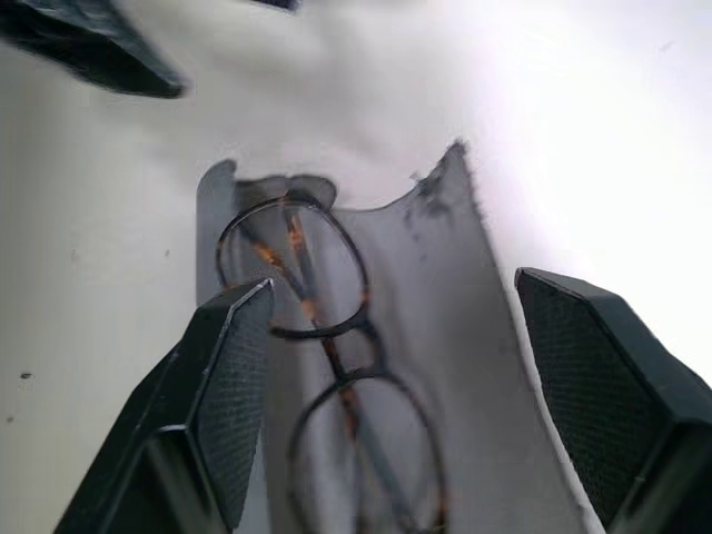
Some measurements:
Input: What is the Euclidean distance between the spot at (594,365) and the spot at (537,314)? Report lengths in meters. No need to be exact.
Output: 0.02 m
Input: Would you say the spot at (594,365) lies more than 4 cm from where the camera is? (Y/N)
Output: Y
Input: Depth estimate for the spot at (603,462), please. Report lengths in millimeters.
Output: 70 mm
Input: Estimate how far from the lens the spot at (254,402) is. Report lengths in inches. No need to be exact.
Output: 3 in
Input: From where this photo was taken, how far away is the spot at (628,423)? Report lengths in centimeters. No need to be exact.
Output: 6 cm
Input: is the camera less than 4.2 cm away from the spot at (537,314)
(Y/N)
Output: N
